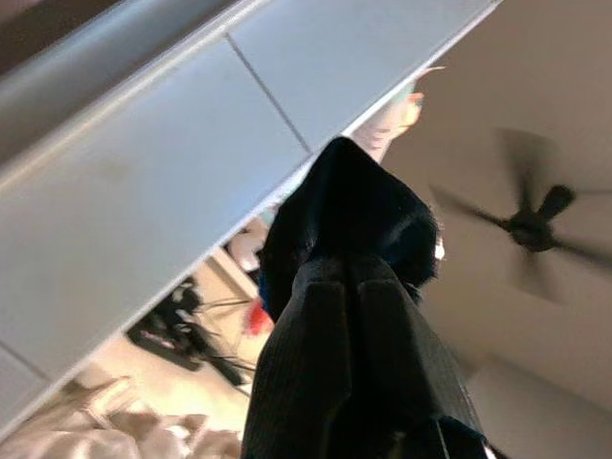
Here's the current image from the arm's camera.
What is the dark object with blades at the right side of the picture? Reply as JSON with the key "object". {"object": "ceiling fan"}
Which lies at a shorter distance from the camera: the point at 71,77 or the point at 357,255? the point at 357,255
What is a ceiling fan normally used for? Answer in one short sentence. It is used to move air around a room to keep people cool.
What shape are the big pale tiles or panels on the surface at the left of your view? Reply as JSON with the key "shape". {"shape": "rectangular"}
